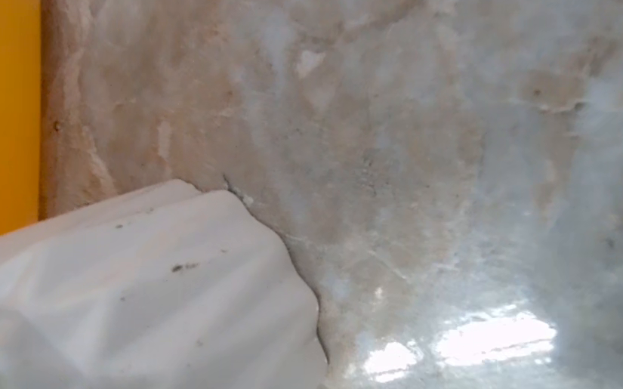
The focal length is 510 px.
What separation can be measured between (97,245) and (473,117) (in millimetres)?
91

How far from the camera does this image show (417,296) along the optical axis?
0.461 ft

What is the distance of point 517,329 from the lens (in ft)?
0.424

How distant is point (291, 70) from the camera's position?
145 millimetres

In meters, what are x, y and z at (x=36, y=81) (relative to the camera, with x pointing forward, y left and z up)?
(0.177, 0.092, 0.034)

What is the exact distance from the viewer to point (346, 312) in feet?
0.497

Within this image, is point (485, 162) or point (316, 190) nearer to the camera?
point (485, 162)

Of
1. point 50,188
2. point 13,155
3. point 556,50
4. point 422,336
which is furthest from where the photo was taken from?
point 50,188

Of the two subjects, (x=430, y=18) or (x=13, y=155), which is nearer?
(x=430, y=18)

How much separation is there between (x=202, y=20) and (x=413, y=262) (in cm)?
9.0

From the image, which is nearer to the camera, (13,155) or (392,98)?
(392,98)

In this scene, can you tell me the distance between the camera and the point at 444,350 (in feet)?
0.459

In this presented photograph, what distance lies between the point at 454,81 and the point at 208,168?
80 millimetres

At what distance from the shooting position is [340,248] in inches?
5.86

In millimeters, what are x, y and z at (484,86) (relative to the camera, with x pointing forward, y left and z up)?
(123, -41, 23)

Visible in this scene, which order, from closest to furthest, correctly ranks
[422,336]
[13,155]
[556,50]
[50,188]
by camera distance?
[556,50], [422,336], [13,155], [50,188]

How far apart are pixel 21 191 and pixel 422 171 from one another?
132 mm

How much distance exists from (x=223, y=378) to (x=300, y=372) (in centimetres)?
3.2

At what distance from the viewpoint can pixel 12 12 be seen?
16.5 cm

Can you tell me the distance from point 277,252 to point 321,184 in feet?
0.074

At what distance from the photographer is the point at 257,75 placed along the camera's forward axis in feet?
0.496

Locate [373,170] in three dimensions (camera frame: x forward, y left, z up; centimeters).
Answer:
(13.9, -1.7, 0.6)

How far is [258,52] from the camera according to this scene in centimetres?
14.9
